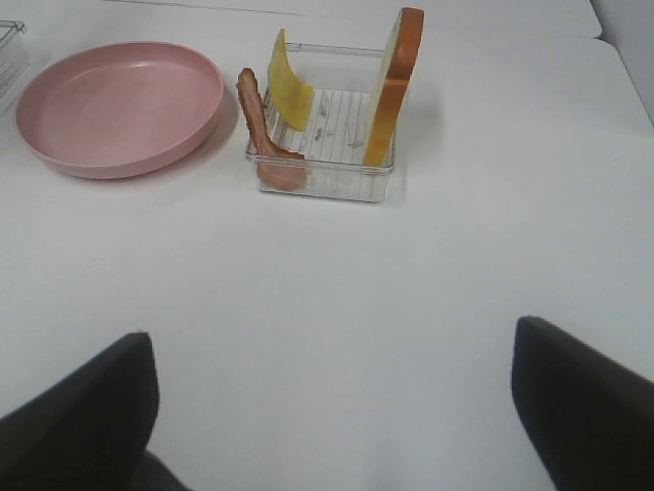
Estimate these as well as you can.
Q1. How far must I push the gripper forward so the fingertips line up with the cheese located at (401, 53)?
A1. 13.2in.

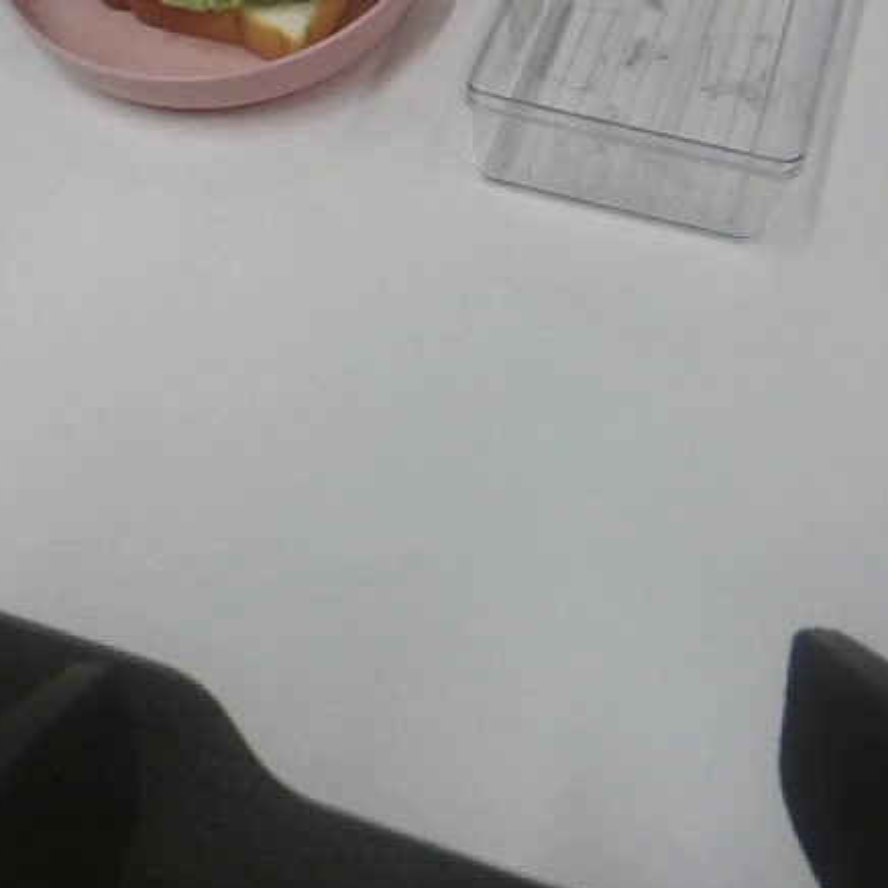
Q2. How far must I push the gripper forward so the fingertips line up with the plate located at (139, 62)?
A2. 15.7in.

